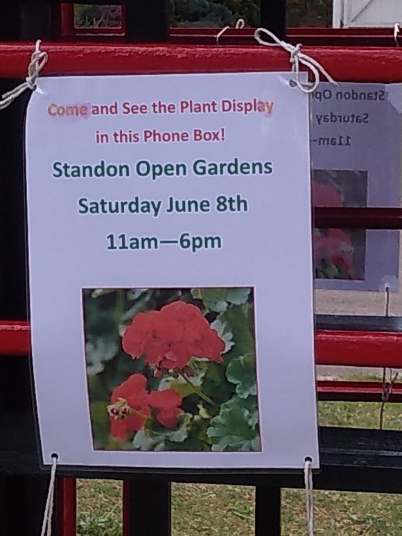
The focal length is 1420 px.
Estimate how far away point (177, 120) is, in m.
1.062
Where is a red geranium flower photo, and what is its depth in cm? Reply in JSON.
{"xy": [172, 368], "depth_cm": 110.2}
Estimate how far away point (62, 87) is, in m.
1.081
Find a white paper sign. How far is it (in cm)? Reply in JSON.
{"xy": [170, 270], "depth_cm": 107.2}
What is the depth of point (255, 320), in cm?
107.5
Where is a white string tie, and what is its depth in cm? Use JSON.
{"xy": [296, 61], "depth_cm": 106.6}
